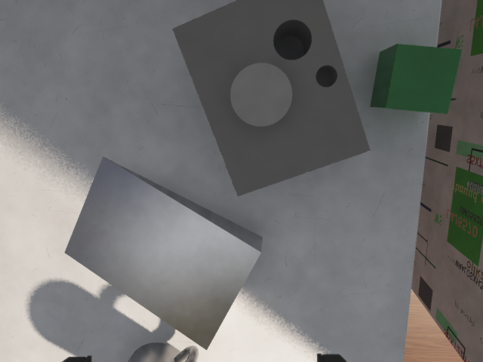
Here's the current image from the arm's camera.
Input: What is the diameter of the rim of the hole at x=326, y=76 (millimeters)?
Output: Roughly 16 millimetres
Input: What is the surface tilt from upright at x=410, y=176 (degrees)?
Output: Roughly 90 deg
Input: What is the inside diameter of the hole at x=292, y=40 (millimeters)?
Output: Roughly 28 millimetres
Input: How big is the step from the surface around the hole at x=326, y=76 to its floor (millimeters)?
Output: Roughly 19 millimetres
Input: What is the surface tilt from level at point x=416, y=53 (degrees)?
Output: Roughly 0 deg
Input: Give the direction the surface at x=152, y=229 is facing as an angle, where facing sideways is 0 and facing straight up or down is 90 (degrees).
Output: Roughly 78 deg
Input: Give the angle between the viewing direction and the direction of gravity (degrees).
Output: Roughly 14 deg
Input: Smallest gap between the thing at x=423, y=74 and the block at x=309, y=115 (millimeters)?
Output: Roughly 24 millimetres
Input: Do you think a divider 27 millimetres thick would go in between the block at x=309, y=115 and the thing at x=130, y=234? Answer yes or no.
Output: Yes
